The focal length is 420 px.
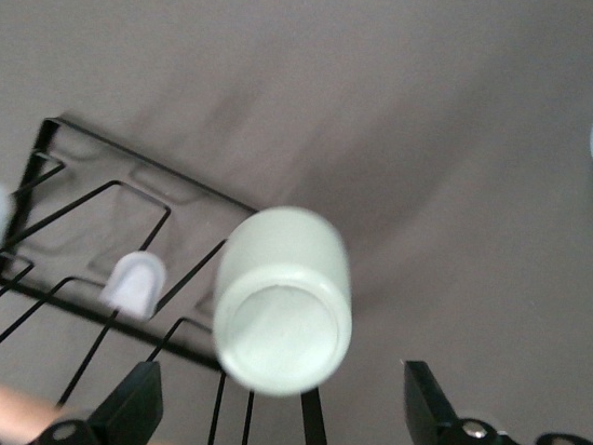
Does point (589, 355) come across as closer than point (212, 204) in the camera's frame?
No

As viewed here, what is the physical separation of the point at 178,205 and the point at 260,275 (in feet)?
0.55

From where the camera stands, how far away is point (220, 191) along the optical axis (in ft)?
1.01

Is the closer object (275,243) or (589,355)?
(275,243)

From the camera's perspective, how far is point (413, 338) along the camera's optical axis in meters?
0.35

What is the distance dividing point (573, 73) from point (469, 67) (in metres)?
0.08

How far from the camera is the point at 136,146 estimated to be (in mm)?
297

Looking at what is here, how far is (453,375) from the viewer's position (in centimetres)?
36.5

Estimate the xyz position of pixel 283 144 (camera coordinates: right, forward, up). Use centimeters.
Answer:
(-0.9, 30.4, 5.7)

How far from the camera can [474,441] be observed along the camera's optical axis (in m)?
0.10

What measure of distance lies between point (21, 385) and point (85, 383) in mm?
50

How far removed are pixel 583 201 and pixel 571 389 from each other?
18.0 cm

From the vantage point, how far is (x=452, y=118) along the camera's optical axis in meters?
0.31

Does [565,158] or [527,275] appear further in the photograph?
[527,275]

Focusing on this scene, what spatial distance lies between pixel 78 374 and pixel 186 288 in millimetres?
113

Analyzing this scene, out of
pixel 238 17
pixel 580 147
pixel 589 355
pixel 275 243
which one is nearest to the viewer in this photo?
pixel 275 243

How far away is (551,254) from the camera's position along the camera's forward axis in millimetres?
344

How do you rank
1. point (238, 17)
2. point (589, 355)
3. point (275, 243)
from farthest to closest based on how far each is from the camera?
point (589, 355)
point (238, 17)
point (275, 243)

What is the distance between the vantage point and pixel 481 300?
13.75 inches

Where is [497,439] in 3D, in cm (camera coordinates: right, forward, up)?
(4.9, 9.9, -5.3)

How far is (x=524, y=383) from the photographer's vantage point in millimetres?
374

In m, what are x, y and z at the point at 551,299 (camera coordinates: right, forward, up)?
(0.220, 0.355, -0.067)

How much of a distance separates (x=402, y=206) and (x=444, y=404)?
0.22 meters
